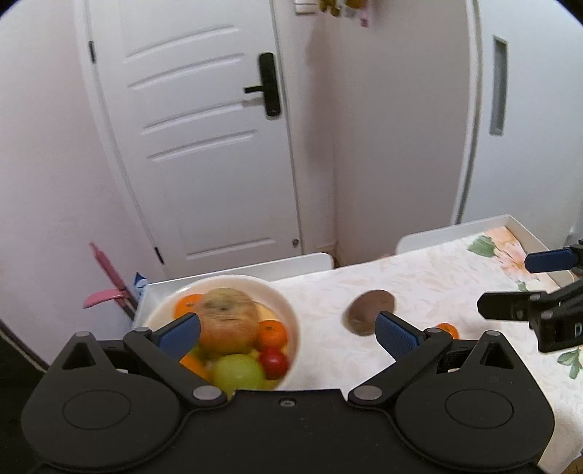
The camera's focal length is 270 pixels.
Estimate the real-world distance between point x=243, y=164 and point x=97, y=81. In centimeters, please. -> About 79.6 centimetres.
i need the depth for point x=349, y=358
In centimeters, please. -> About 28.5 centimetres.
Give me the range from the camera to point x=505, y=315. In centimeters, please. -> About 13.1 centimetres.
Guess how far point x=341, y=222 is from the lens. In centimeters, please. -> About 133.6 centimetres.
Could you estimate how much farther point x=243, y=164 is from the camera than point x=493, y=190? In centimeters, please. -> About 69.3 centimetres.
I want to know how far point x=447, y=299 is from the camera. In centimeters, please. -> About 32.7 centimetres.
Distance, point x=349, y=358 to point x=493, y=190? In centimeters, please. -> About 48.8 centimetres.
